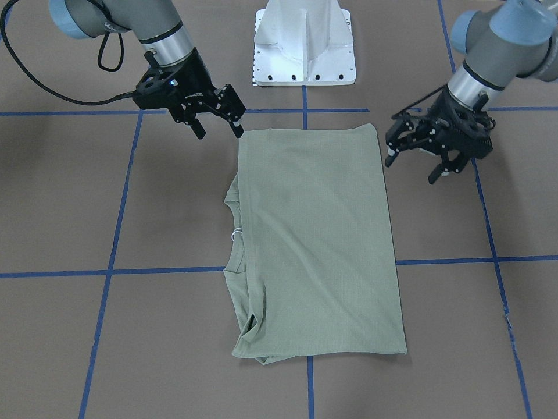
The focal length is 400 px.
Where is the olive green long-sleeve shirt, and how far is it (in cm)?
(311, 264), 81.4 cm
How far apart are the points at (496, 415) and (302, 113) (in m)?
0.766
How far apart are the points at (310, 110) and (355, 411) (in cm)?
68.2
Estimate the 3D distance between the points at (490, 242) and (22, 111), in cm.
113.7
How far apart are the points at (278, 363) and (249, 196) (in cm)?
34.9
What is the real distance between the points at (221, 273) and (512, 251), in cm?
62.1
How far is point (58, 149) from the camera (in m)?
0.919
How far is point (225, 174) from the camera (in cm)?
91.7
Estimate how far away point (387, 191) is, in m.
0.911
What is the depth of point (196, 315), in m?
0.784
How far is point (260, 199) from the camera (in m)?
0.879
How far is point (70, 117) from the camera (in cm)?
96.1
